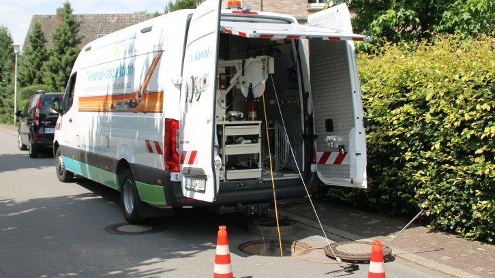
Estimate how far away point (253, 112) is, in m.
7.58
